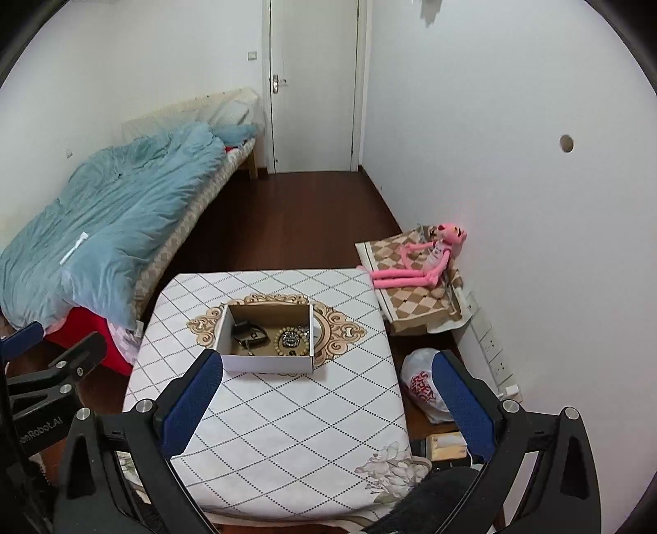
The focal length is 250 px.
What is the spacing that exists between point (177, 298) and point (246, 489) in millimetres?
493

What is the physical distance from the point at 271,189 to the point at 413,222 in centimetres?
135.8

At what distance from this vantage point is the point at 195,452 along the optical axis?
0.32 metres

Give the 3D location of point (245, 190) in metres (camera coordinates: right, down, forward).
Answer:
(-0.730, -0.798, 2.109)

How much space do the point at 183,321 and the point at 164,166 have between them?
113.0cm

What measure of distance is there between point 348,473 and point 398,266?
32.91 inches

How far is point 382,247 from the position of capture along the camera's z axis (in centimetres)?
109.3

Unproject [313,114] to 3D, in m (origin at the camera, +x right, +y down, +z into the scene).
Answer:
(-0.124, -1.549, 2.018)

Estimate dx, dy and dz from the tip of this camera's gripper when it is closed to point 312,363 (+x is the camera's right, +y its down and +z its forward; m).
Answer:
(-0.026, 0.113, 0.303)

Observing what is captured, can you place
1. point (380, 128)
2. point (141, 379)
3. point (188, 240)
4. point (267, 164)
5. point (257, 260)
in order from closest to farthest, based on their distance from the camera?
point (141, 379), point (257, 260), point (188, 240), point (380, 128), point (267, 164)

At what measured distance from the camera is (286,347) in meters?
0.50

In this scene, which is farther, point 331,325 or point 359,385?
point 331,325

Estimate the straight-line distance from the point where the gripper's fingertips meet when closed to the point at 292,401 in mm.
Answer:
348

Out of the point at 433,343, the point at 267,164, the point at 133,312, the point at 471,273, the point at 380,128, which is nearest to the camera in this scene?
the point at 133,312

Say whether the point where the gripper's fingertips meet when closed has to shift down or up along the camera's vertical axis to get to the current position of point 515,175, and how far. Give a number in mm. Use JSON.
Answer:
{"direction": "up", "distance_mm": 329}

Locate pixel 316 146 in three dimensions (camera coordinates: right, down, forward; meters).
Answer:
(-0.098, -1.310, 2.267)

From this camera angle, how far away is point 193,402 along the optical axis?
3.11 inches

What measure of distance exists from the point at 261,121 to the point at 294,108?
0.33 meters

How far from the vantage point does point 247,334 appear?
0.52 meters

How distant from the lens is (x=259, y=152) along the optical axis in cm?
223.9

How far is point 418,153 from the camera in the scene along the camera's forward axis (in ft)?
3.70

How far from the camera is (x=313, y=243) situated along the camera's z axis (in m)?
1.53

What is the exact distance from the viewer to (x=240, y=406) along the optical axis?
40.2 cm

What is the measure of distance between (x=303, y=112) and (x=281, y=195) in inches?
34.39

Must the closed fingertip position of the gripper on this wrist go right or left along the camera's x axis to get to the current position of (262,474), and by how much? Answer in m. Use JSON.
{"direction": "left", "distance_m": 0.106}

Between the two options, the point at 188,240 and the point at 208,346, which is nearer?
the point at 208,346
